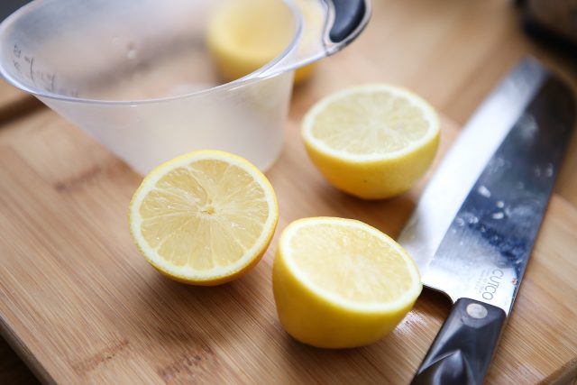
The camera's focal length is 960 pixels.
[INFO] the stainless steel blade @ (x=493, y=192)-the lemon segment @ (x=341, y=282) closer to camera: The lemon segment
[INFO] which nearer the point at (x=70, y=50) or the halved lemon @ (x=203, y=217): The halved lemon @ (x=203, y=217)
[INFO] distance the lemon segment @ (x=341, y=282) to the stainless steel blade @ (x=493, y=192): 11cm
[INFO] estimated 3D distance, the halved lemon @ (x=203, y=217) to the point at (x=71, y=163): 10cm
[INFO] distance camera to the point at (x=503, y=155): 46cm
